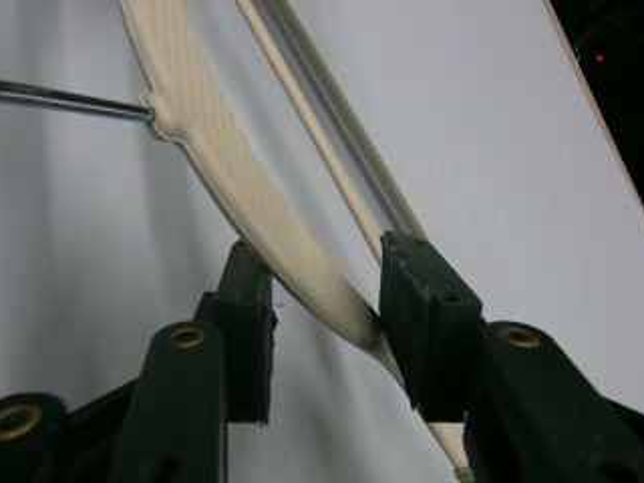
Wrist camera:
- point [367, 37] depth (from camera): 0.23 metres.
- point [347, 133] depth (from camera): 0.19 metres.
- point [298, 427] depth (from camera): 0.13 metres.
- point [37, 59] depth (from camera): 0.12 metres.
- point [294, 202] depth (from camera): 0.16 metres.
- point [449, 375] depth (from camera): 0.08 metres.
- real distance point [294, 202] to point [37, 59]: 0.09 metres.
